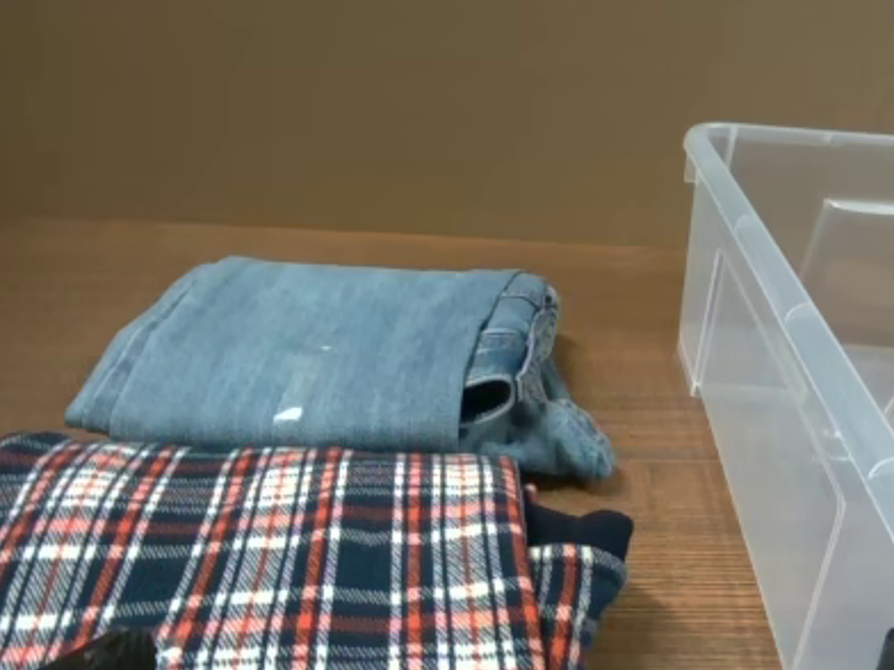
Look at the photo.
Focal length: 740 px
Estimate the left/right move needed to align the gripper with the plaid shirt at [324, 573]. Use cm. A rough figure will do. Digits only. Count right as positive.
-7
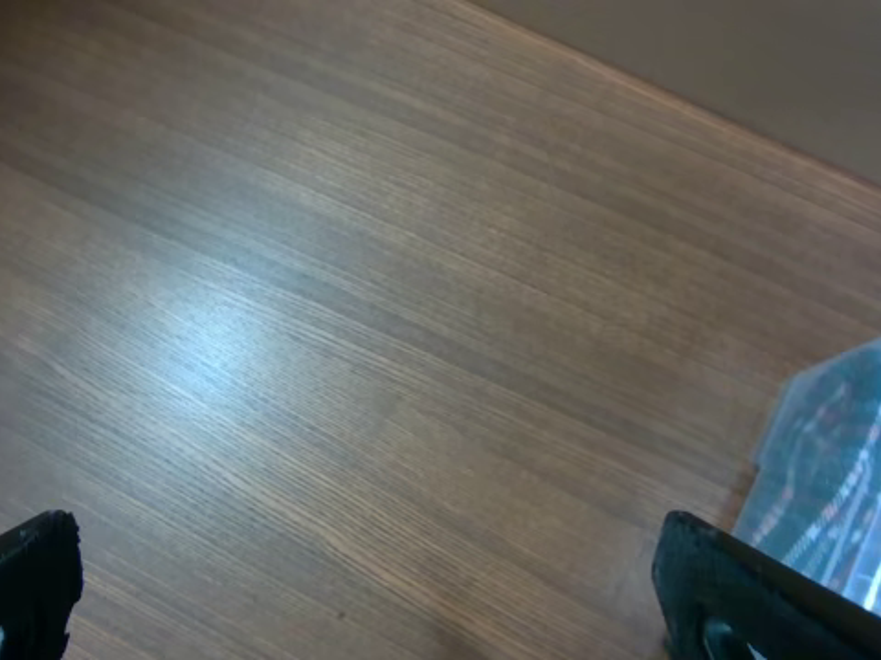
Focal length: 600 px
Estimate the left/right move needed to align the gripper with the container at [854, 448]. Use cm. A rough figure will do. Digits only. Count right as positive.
22
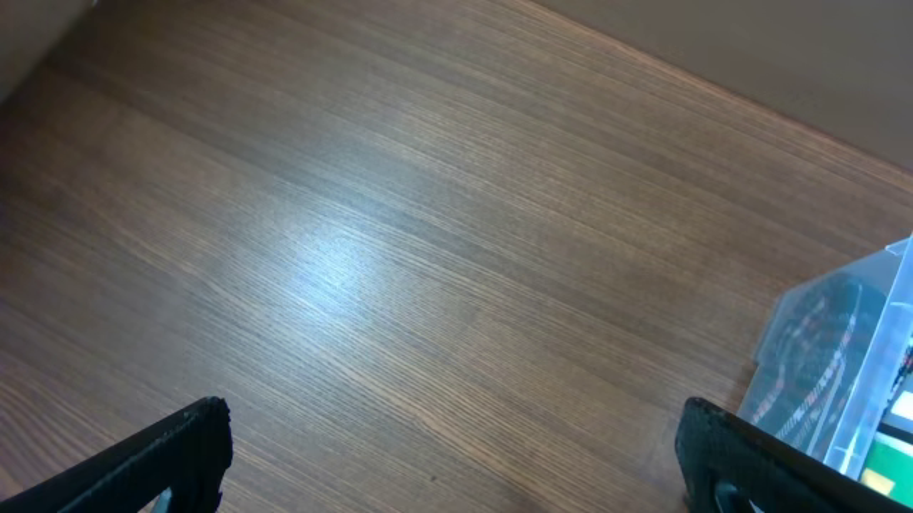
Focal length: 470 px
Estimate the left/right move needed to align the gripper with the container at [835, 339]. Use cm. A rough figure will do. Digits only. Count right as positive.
22
